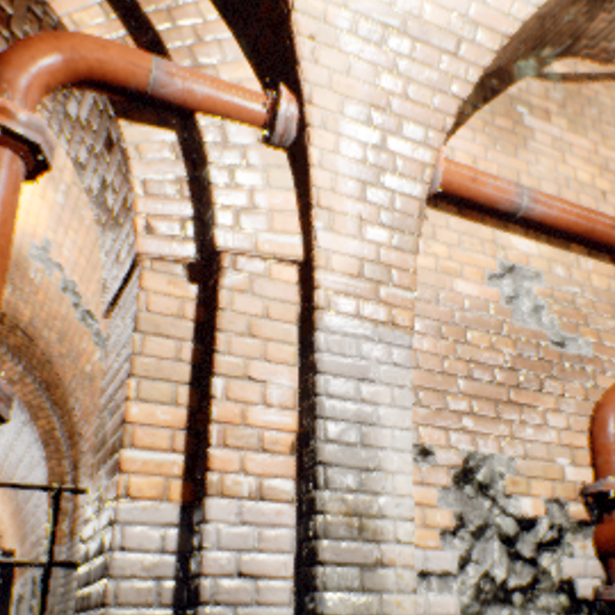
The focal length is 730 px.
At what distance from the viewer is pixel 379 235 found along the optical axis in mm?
3286

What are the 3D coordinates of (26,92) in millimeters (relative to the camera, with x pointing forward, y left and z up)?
(2891, 1041, 795)

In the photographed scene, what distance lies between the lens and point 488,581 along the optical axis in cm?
310

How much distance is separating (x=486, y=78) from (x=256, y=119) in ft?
5.99

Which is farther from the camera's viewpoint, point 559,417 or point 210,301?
point 559,417

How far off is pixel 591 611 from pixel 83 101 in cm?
337

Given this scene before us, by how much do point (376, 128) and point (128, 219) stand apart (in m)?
1.19

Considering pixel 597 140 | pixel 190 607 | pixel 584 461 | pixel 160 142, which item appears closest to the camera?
pixel 190 607

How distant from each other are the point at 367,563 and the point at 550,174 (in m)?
2.75

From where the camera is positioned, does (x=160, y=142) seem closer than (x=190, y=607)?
No

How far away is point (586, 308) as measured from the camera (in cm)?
408

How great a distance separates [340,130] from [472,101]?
4.48ft

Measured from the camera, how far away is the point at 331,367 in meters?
2.95

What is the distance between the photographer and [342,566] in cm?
265

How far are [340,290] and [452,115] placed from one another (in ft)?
3.74

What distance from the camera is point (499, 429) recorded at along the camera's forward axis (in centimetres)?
347

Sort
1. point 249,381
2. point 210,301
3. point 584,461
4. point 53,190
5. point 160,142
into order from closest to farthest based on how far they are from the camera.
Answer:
point 249,381, point 210,301, point 160,142, point 584,461, point 53,190

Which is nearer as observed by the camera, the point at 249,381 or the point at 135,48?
the point at 249,381

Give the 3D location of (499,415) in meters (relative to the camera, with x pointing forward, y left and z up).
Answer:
(3.50, -0.96, -0.54)

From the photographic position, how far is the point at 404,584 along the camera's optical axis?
2727 millimetres

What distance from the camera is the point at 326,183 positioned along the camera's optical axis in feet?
10.6

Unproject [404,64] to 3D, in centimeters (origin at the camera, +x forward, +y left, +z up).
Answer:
(348, -47, 112)

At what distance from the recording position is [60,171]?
558 cm
